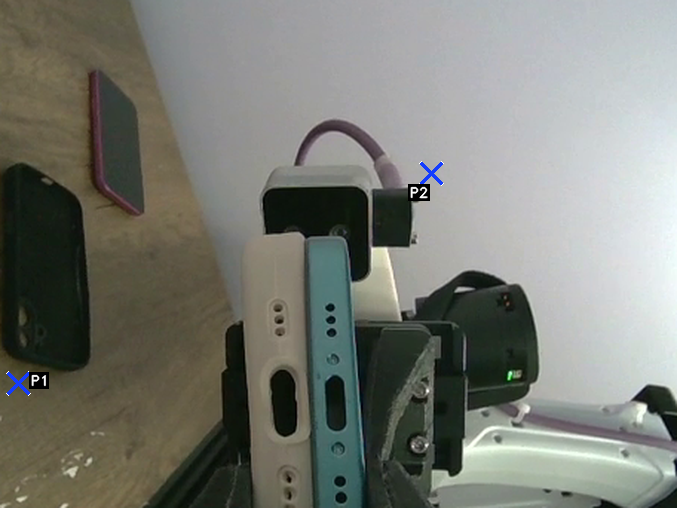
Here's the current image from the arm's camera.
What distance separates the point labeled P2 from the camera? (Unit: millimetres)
755 mm

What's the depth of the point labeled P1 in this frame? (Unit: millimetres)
367 mm

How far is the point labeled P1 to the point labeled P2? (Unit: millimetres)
542 mm

